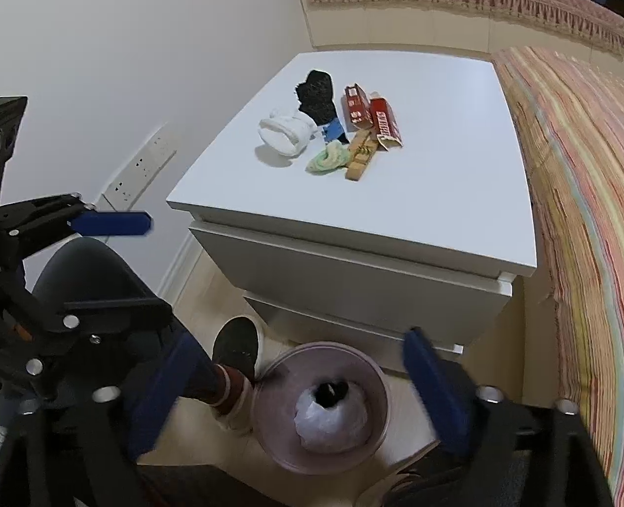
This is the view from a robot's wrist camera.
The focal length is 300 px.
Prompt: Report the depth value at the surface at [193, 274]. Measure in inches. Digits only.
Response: 33.8

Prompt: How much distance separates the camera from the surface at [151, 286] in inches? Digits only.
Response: 29.1

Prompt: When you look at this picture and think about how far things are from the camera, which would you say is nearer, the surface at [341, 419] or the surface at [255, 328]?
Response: surface at [341, 419]

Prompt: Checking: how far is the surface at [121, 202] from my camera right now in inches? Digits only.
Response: 23.3

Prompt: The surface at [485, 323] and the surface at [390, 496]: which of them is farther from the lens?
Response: surface at [390, 496]

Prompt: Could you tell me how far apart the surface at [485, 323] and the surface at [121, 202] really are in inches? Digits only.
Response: 28.2

